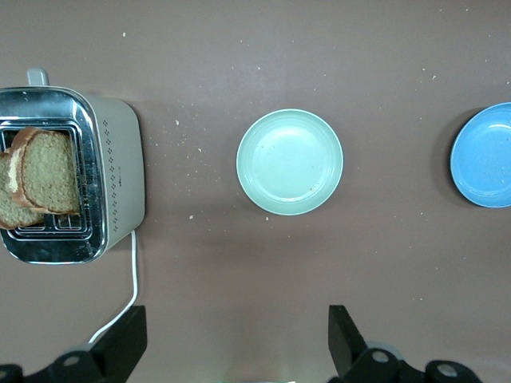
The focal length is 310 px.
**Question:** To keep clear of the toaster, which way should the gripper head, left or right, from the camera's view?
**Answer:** right

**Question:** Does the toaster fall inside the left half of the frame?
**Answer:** yes

